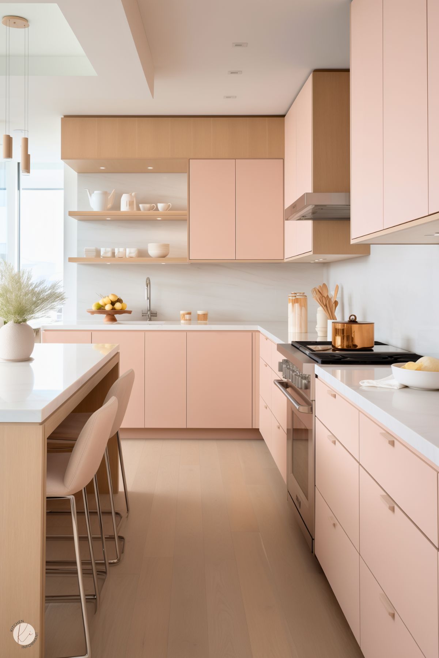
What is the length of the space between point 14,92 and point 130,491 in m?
2.86

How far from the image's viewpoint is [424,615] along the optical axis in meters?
1.16

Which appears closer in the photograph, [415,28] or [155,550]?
[415,28]

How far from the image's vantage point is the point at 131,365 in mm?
4352

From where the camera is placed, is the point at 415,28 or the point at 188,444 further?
the point at 188,444

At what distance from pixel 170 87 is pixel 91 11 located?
1.28 meters

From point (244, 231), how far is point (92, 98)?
156 cm

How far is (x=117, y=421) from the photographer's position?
2527 millimetres

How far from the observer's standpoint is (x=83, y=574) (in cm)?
230

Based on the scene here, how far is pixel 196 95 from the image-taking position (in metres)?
3.96

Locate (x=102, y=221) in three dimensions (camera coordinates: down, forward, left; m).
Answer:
(-0.99, 4.96, 1.08)

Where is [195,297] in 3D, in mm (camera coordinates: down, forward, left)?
(-293, 4988, 225)

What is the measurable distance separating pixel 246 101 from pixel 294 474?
2845 mm

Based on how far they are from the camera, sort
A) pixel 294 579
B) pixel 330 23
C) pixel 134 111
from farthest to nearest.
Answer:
pixel 134 111
pixel 330 23
pixel 294 579

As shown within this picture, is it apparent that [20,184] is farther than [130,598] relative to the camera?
Yes

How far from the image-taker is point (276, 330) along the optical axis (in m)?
3.99

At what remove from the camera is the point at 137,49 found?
2.89 metres

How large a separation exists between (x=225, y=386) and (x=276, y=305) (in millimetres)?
1047

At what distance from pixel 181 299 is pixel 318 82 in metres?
2.26

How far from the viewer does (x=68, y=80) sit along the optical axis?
3570mm

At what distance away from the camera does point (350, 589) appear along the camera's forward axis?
178cm

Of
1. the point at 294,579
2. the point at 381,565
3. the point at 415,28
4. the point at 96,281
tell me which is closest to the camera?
the point at 381,565

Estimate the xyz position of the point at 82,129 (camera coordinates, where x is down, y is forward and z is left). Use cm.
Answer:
(-164, 438, 112)
